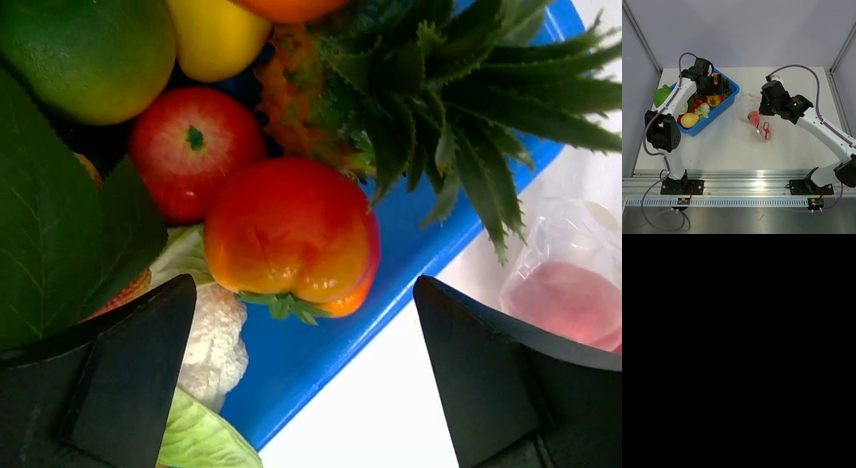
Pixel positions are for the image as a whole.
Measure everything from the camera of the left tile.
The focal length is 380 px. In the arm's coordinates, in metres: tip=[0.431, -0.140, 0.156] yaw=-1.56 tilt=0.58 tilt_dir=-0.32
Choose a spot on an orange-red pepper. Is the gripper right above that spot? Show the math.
Orange-red pepper: at (290, 235)
Spot straight below the gripper: (306, 285)
Gap right in the picture: about -0.006 m
Gap up in the picture: about 0.019 m
Picture right, in the arm's axes = (cos(yaw), sin(yaw)) = (cos(-1.56), sin(-1.56)) = (0.011, -1.000)
Picture up, in the arm's axes = (-sin(yaw), cos(yaw)) = (1.000, 0.011)
Move = gap right * picture right + gap up * picture up = -0.006 * (0.011, -1.000) + 0.019 * (1.000, 0.011) = (0.019, 0.006) m
Goal = tip + move = (0.431, -0.140) + (0.019, 0.006) = (0.450, -0.134) m
Length of the move = sqrt(0.019^2 + 0.006^2) = 0.01992 m
Lined up (within 0.02 m)? 0.01992 < 0.02, so yes
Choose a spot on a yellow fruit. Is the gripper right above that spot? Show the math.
Yellow fruit: at (216, 33)
Spot straight below the gripper: (306, 285)
Gap right in the picture: about -0.031 m
Gap up in the picture: about 0.099 m
Picture right, in the arm's axes = (cos(yaw), sin(yaw)) = (cos(-1.56), sin(-1.56)) = (0.011, -1.000)
Picture up, in the arm's axes = (-sin(yaw), cos(yaw)) = (1.000, 0.011)
Move = gap right * picture right + gap up * picture up = -0.031 * (0.011, -1.000) + 0.099 * (1.000, 0.011) = (0.099, 0.032) m
Goal = tip + move = (0.431, -0.140) + (0.099, 0.032) = (0.530, -0.108) m
Length of the move = sqrt(0.099^2 + 0.032^2) = 0.104 m
Lined up (within 0.02 m)? 0.104 >= 0.02, so no
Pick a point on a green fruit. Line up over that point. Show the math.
Green fruit: at (88, 54)
Spot straight below the gripper: (306, 285)
Gap right in the picture: about -0.079 m
Gap up in the picture: about 0.086 m
Picture right, in the arm's axes = (cos(yaw), sin(yaw)) = (cos(-1.56), sin(-1.56)) = (0.011, -1.000)
Picture up, in the arm's axes = (-sin(yaw), cos(yaw)) = (1.000, 0.011)
Move = gap right * picture right + gap up * picture up = -0.079 * (0.011, -1.000) + 0.086 * (1.000, 0.011) = (0.085, 0.080) m
Goal = tip + move = (0.431, -0.140) + (0.085, 0.080) = (0.516, -0.060) m
Length of the move = sqrt(0.085^2 + 0.080^2) = 0.117 m
Lined up to begin with (within 0.02 m)? 0.117 >= 0.02, so no
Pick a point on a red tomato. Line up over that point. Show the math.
Red tomato: at (192, 146)
Spot straight below the gripper: (306, 285)
Gap right in the picture: about -0.044 m
Gap up in the picture: about 0.047 m
Picture right, in the arm's axes = (cos(yaw), sin(yaw)) = (cos(-1.56), sin(-1.56)) = (0.011, -1.000)
Picture up, in the arm's axes = (-sin(yaw), cos(yaw)) = (1.000, 0.011)
Move = gap right * picture right + gap up * picture up = -0.044 * (0.011, -1.000) + 0.047 * (1.000, 0.011) = (0.047, 0.045) m
Goal = tip + move = (0.431, -0.140) + (0.047, 0.045) = (0.478, -0.095) m
Length of the move = sqrt(0.047^2 + 0.045^2) = 0.065 m
Lined up to begin with (within 0.02 m)? 0.065 >= 0.02, so no
